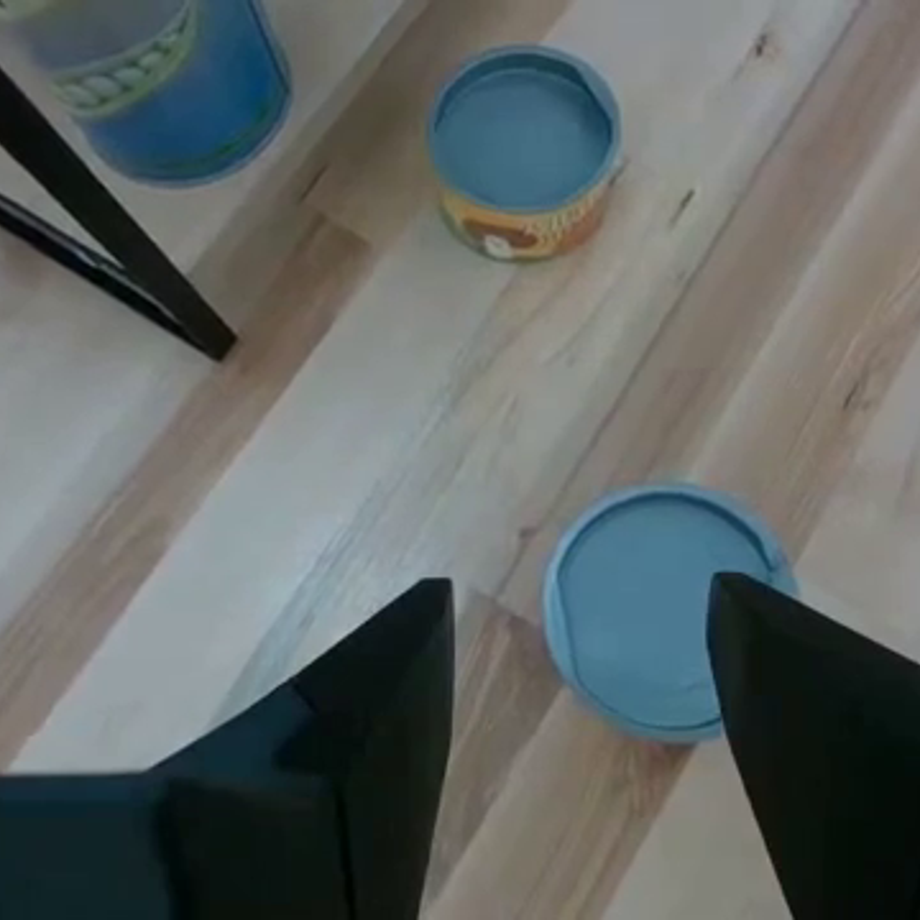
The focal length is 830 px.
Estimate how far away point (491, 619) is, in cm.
26.6
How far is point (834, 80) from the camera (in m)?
0.315
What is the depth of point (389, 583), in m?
0.269
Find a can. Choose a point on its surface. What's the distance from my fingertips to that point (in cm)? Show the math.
Where the fingertips would meet: at (581, 613), depth ≈ 11.0 cm
Can: at (527, 113), depth ≈ 28.1 cm
Forward = object depth − fingertip depth = 28.1 − 11.0 = 17.1 cm
Right of the fingertips ≈ -0.2 cm
Down from the fingertips ≈ -14.0 cm
Distance = √(forward² + right² + down²) = √(17.1² + (-0.2)² + (-14.0)²) = 22.1 cm
